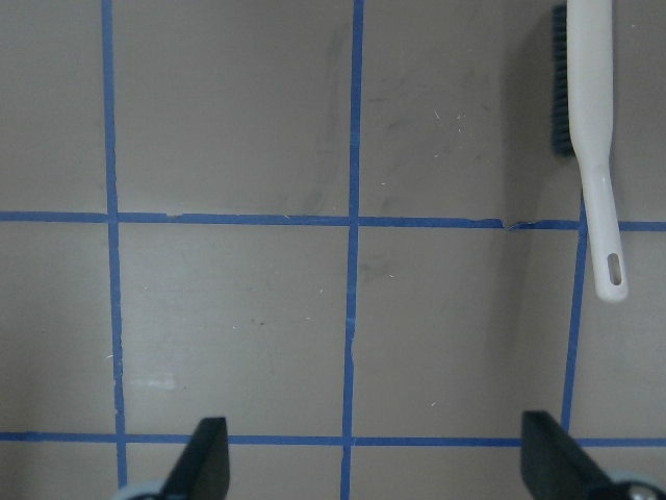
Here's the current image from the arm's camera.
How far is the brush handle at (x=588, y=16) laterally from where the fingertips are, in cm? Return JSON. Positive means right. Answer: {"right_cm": 20.7}
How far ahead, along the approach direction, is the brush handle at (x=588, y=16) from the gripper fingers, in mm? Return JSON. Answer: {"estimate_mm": 288}
